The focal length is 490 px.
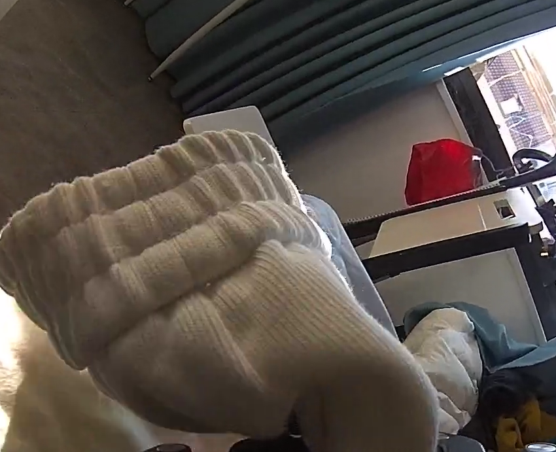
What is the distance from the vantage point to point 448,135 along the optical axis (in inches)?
60.68

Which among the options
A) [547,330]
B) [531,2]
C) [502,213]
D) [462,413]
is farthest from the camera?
[547,330]

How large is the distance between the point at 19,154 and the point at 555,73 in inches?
68.11

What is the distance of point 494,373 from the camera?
1299mm

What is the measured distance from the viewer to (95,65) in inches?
57.41

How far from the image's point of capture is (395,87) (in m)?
1.497

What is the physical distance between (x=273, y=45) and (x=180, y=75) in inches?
15.14

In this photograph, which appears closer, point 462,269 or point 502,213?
point 502,213

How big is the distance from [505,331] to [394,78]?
3.106ft

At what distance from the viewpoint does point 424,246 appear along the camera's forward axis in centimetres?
88.2

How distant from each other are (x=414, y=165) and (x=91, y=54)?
1097 mm

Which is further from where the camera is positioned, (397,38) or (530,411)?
(397,38)

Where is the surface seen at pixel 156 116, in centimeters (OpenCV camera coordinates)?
(-43.6, -39.5, 166.7)

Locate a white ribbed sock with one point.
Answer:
(196, 285)

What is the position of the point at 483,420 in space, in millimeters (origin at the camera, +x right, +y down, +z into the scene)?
(570, 541, 1194)

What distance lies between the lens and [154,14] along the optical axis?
177.8 cm

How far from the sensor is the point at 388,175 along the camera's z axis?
161.2cm

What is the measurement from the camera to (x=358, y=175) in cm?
165.6
